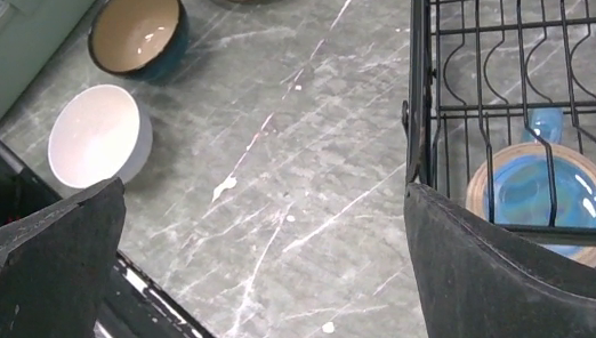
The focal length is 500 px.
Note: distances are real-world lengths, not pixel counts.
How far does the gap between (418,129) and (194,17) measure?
1.489 ft

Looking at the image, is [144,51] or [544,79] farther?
[144,51]

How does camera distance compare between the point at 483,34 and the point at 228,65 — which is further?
the point at 228,65

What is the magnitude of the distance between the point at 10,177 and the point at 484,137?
1.755 ft

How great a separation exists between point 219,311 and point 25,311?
0.412m

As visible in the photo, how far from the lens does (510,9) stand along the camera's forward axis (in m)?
0.479

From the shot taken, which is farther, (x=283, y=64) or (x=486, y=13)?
(x=283, y=64)

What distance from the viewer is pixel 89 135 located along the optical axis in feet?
1.758

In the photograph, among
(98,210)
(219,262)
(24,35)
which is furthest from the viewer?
(24,35)

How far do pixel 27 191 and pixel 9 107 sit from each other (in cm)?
13.5

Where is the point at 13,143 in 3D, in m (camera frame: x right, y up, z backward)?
(-0.380, 0.034, -0.642)

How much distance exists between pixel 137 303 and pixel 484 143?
37.9 cm

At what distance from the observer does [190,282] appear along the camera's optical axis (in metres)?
0.508

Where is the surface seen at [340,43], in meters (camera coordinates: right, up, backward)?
(0.047, 0.137, -0.537)

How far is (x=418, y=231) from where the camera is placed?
0.136 metres

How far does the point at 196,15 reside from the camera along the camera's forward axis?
61.1cm

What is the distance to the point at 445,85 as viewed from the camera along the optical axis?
473 millimetres

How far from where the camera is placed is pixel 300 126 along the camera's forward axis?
0.522 m

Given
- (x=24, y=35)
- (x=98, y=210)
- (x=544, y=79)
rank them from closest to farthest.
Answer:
1. (x=98, y=210)
2. (x=544, y=79)
3. (x=24, y=35)

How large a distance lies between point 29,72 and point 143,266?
0.324 metres

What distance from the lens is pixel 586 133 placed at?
0.429 meters

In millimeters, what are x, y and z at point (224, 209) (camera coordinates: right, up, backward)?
(-77, -42, -520)

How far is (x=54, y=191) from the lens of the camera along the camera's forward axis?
59.6cm
